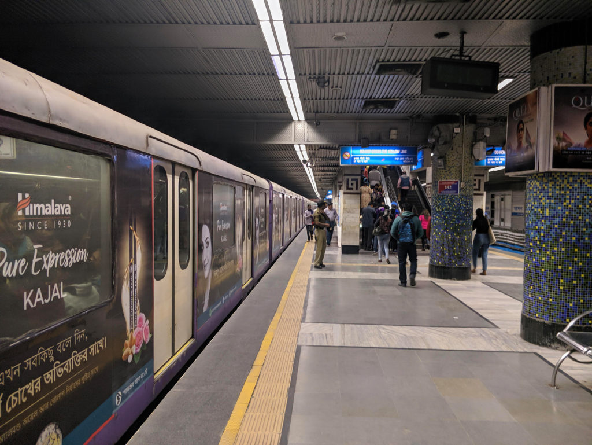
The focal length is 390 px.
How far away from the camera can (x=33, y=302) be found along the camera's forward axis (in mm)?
1772

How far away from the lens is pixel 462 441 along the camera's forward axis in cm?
275

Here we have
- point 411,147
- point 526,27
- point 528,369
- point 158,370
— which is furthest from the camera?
point 411,147

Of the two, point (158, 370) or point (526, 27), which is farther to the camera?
point (526, 27)

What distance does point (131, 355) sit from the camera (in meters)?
2.71

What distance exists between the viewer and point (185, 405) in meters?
3.30

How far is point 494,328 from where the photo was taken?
5.45m

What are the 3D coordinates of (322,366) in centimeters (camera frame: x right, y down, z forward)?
(28, 150, 404)

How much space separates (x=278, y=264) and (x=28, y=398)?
10.2 m

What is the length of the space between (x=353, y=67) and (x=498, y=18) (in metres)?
2.34

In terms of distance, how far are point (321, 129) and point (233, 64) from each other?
449cm

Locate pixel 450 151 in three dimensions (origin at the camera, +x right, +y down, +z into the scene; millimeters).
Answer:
(3779, -1737, 9453)

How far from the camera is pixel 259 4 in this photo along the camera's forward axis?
434 cm

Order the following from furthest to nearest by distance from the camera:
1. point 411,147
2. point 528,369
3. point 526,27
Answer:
point 411,147 → point 526,27 → point 528,369

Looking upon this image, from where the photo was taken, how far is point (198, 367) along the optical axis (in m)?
4.12

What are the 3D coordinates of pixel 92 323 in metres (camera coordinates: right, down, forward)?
(-1.16, 0.57, 2.21)

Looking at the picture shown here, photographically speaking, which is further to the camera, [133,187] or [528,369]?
[528,369]

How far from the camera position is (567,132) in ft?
15.1

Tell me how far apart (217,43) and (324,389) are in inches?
186

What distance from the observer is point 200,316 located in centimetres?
441

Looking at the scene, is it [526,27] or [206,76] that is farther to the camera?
[206,76]

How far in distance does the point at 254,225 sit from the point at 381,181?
12.7 metres

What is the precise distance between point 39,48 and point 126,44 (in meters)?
1.38
